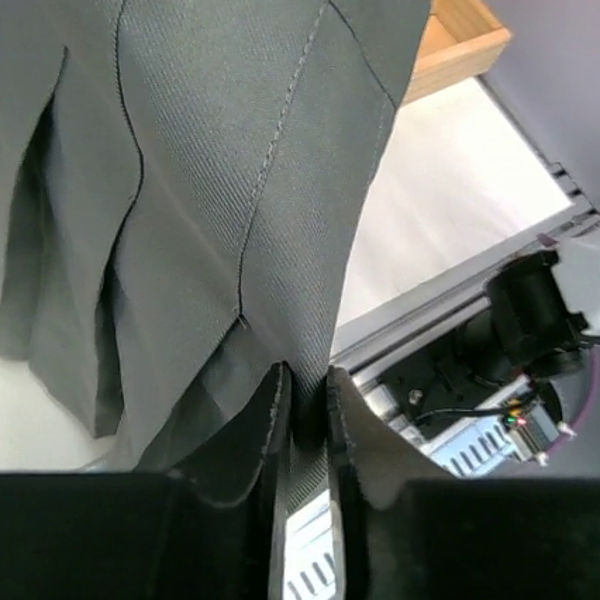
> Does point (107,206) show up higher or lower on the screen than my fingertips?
In the shot, point (107,206) appears higher than the fingertips.
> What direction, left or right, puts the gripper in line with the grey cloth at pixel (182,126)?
Pretty sure it's left.
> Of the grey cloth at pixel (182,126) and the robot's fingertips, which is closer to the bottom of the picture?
The robot's fingertips are closer to the bottom edge than the grey cloth at pixel (182,126).
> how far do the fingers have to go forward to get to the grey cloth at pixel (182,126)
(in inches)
Roughly 1.1 inches ahead of the tips.
